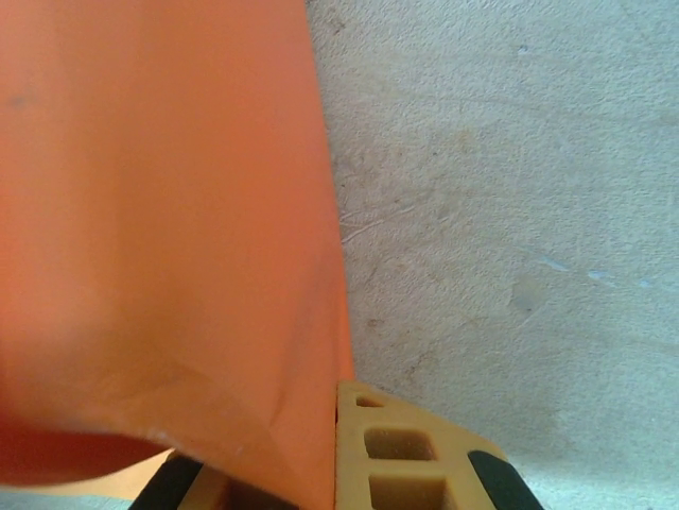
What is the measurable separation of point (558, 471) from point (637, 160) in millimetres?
69

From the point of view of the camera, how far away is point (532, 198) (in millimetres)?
87

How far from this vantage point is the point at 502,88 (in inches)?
3.34

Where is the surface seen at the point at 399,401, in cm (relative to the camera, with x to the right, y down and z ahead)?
(1.2, 2.8, 8.0)

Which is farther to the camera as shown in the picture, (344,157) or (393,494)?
(344,157)

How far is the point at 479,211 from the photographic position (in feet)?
0.294

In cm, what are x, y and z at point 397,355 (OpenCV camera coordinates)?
(1.4, 2.4, 9.9)

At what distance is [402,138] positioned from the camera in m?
0.091

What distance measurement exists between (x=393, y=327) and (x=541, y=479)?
49 millimetres

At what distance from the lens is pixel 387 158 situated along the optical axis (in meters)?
0.093

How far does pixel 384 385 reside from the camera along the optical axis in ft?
0.333

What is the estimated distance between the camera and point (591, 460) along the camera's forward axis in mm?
92

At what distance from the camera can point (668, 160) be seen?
8.0 cm

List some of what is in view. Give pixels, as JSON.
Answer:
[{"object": "paper", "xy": [159, 213]}]

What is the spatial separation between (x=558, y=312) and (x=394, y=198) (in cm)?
4.3

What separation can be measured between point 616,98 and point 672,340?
50 millimetres

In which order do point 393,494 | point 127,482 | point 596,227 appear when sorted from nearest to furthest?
point 393,494
point 596,227
point 127,482

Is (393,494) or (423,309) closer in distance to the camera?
(393,494)
